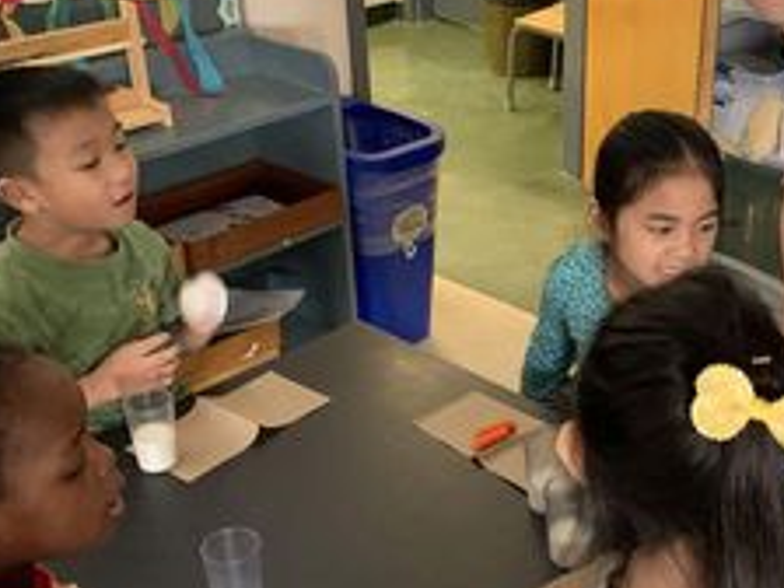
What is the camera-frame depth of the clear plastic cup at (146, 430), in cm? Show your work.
Edge pixels: (145, 391), (164, 473)
Real size across the line of sight ≈ 10.8 cm
Size in the image = √((164 - 145)² + (473 - 391)²) = 84 px
Focal length ≈ 1240 px
Distance = focal length × real size / size in the image = 1240 × 10.8 / 84 = 159.4 cm
